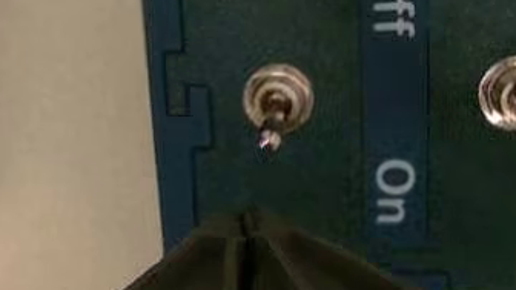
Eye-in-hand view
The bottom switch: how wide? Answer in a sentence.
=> That'd be about 0.7 inches.
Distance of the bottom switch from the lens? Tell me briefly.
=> Around 6.4 inches.
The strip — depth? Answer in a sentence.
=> It's about 6.2 inches away.
